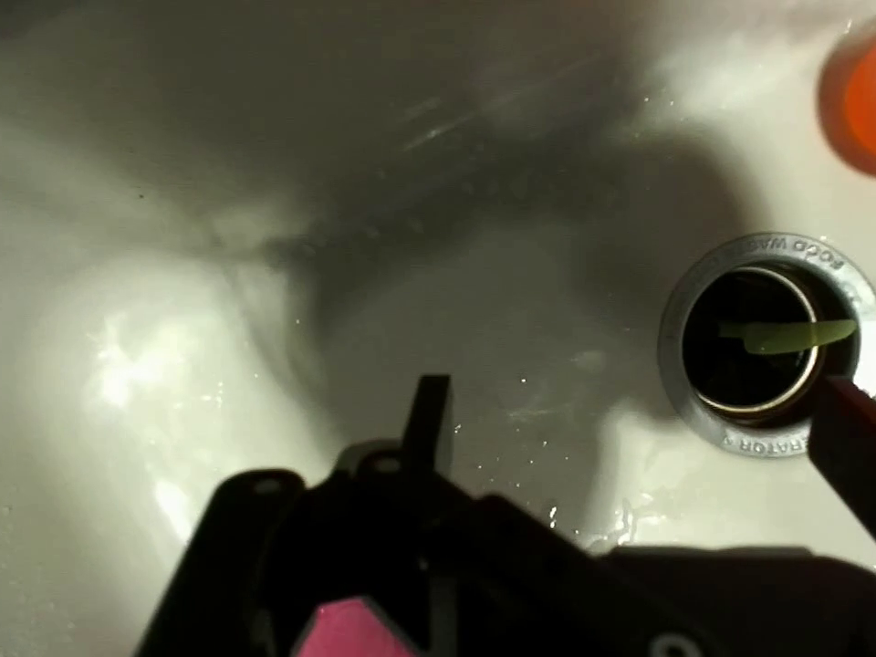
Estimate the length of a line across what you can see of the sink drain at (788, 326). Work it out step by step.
Real span ~ 11.3 cm
Edges: (677, 411), (861, 272)
Span in pixels = sqrt((861 - 677)**2 + (411 - 272)**2) = 231 px
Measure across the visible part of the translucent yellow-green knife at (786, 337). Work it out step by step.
Real span ~ 5.8 cm
Edges: (727, 339), (850, 336)
Span in pixels = sqrt((850 - 727)**2 + (339 - 336)**2) = 123 px
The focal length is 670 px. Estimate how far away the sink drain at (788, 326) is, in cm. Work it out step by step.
Depth = focal length * real span / span in pixels = 670 * 11.3 / 231 = 32.8 cm
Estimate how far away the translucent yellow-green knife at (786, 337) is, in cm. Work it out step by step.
Depth = focal length * real span / span in pixels = 670 * 5.8 / 123 = 31.6 cm
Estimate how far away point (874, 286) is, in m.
0.33
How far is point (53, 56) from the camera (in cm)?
32.2
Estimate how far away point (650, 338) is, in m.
0.34
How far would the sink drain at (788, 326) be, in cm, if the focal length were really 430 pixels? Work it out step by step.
Depth = focal length * real span / span in pixels = 430 * 11.3 / 231 = 21.0 cm
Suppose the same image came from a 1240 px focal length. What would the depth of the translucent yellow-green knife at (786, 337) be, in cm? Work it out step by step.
Depth = focal length * real span / span in pixels = 1240 * 5.8 / 123 = 58.5 cm
